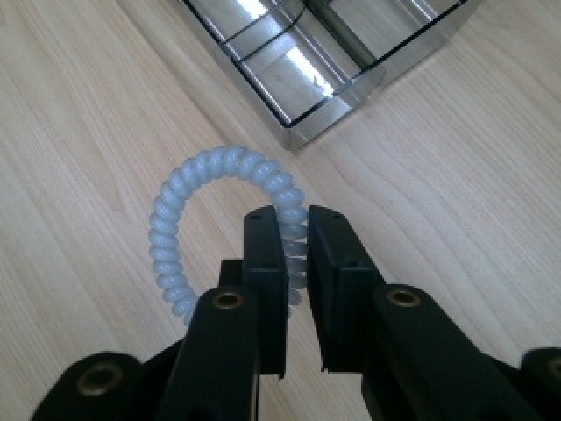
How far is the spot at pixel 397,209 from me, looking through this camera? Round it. 20 centimetres
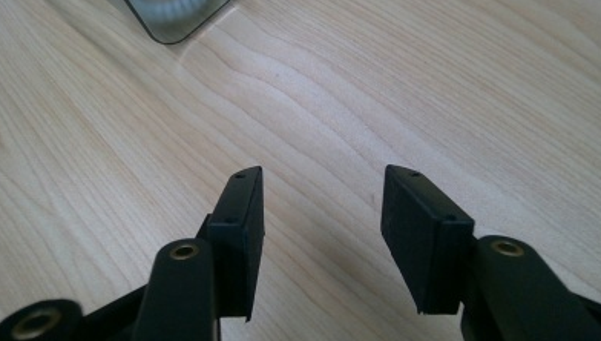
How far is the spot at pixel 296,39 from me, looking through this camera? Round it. 17 centimetres
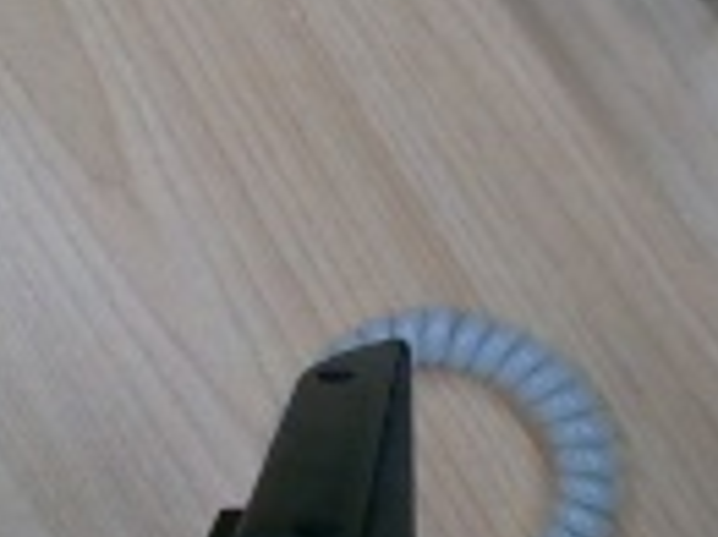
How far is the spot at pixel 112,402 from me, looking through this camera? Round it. 19 centimetres
